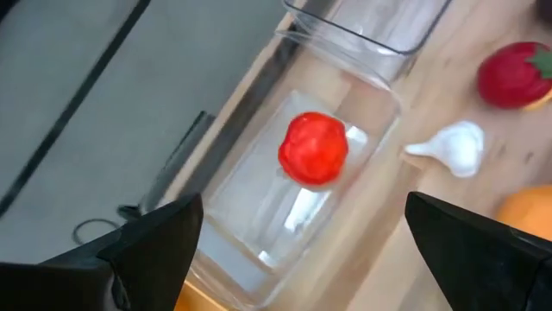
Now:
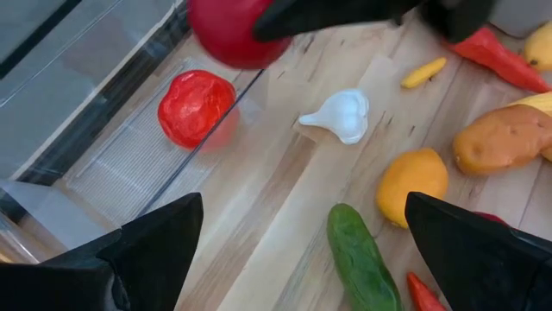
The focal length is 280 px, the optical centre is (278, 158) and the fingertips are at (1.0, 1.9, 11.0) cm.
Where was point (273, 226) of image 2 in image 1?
[396, 237]
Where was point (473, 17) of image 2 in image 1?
out of view
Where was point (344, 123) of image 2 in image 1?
[458, 158]
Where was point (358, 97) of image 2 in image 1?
[475, 132]
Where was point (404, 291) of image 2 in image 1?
out of view
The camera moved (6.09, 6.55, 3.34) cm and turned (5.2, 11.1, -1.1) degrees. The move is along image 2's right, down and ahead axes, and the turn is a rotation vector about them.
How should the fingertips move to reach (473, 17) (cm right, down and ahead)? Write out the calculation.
In image 1: out of view, so can't triangulate
Depth by eye: about 12.4 cm
Right of the camera: about 8.8 cm
Down from the camera: about -6.3 cm
From the fingertips = (right, down, depth) - fingertips = (8.8, -6.3, 12.4) - (1.0, 1.9, 11.0) = (7.8, -8.2, 1.4) cm
Is that point where the fingertips would close? no
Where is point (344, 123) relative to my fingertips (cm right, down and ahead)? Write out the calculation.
In image 1: (458, 158)
Lens distortion: small
Corrected for the turn = (458, 158) rotated by (-5.2, -11.1, 1.1) degrees = (389, 185)
Parallax in y = 185 - 123 = 62 px
Pixels from centre = 185 - 158 = 27 px
Depth = (focal length * move down - pixels from centre * move ahead) / parallax = (280 * 6.55 - 27 * 3.34) / 62 = (1834 - 90.18) / 62 = 1743.82 / 62 = 28.1 cm
Right of the camera = (x - centre x) * depth / focal length = (344 - 278) * 28.1 / 280 = 6.6 cm
Down from the camera = (y - centre y) * depth / focal length = (123 - 158) * 28.1 / 280 = -3.5 cm
From the fingertips = (right, down, depth) - fingertips = (6.6, -3.5, 28.1) - (1.0, 1.9, 11.0) = (5.6, -5.4, 17.1) cm
Is that point where the fingertips would close? no
